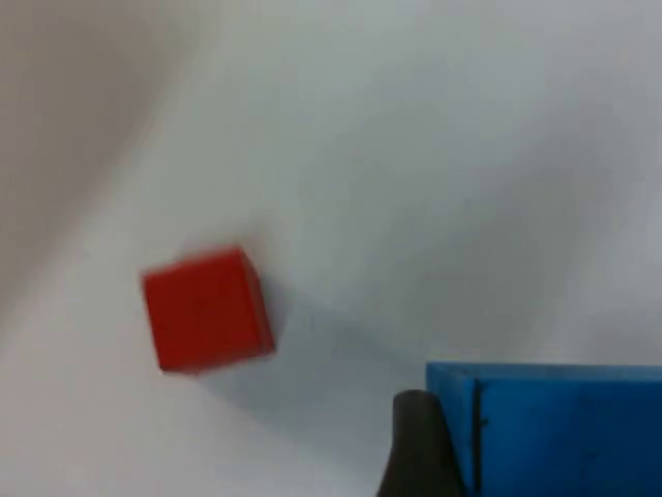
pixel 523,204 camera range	20 cm
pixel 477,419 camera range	8 cm
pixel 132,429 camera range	19 cm
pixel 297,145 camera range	20 cm
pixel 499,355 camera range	19 cm
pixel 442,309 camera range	19 cm
